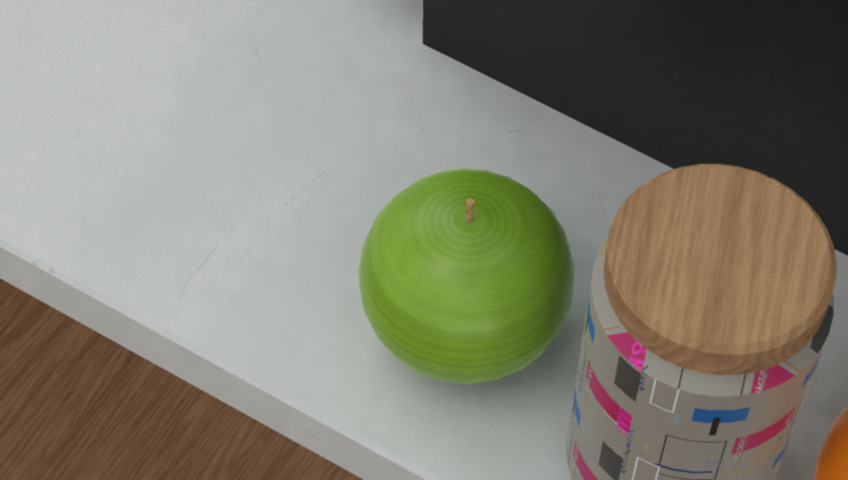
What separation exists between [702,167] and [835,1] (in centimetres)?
8.6

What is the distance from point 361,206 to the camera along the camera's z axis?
26.22 inches

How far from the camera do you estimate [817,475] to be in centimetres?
56.4

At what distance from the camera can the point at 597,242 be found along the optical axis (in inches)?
25.91

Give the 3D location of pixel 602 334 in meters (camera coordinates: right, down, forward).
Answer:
(0.051, 0.027, 0.515)

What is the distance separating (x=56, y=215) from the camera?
0.66 meters

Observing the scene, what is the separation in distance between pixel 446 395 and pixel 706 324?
5.98 inches

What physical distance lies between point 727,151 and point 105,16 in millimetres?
250

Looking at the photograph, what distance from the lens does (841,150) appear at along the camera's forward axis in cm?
61.6

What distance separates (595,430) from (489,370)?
5.1 cm

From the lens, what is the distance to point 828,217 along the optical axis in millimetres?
646

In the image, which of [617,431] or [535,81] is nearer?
[617,431]

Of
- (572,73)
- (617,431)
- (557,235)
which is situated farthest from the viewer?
(572,73)

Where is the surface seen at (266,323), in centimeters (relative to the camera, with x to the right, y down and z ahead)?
(-5.5, 2.9, 63.8)

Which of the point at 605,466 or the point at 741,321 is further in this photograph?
the point at 605,466

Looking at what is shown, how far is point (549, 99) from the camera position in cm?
68.9

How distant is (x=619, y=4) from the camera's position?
2.053 ft
